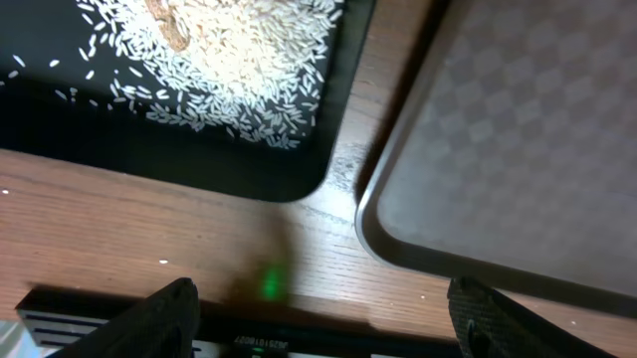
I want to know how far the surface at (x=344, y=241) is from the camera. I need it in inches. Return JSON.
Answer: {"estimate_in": 9.3}
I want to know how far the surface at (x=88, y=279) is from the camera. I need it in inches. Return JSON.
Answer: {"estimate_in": 10.7}
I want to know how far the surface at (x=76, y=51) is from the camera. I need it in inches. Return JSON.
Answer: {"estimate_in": 6.4}
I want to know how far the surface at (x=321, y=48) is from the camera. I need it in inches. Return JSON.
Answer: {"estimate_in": 6.3}
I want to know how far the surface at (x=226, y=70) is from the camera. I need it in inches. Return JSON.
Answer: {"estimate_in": 6.5}
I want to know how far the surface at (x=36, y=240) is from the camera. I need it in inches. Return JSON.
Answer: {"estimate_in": 9.7}
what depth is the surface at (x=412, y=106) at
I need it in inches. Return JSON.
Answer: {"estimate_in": 6.6}
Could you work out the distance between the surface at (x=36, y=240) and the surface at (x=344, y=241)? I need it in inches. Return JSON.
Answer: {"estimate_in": 9.3}
